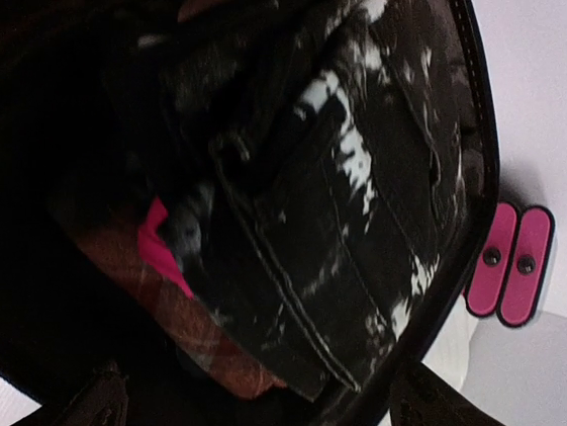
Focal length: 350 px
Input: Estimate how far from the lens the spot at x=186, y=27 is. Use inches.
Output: 4.5 in
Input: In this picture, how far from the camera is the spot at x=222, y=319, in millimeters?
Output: 137 mm
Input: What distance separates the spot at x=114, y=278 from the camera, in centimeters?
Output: 15.7 cm
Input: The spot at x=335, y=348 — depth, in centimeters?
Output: 18.2 cm
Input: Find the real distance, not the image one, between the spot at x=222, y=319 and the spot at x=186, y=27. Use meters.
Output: 0.117 m
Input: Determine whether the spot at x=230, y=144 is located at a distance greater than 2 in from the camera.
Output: Yes
